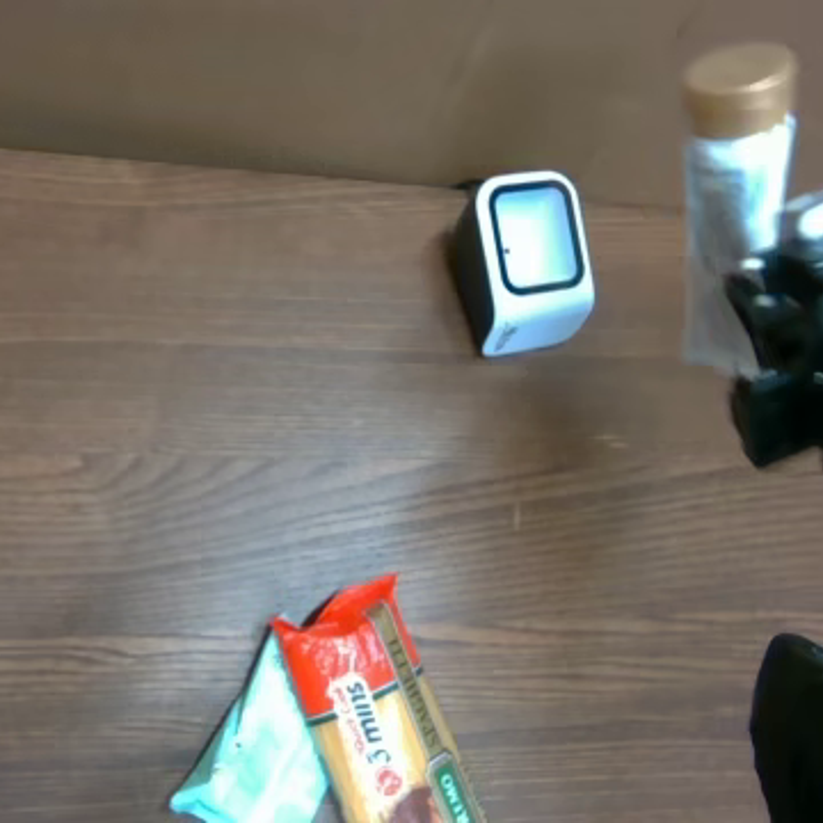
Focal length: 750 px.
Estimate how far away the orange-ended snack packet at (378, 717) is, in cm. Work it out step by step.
True size ≈ 8.1 cm
Edge pixels: (316, 741), (432, 698)
Size in the image = √((432 - 316)² + (741 - 698)²) = 124 px
Distance = focal length · true size / size in the image = 750 · 8.1 / 124 = 49.0 cm
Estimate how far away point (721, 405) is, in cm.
64.7
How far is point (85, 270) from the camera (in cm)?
57.0
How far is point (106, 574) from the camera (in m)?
0.50
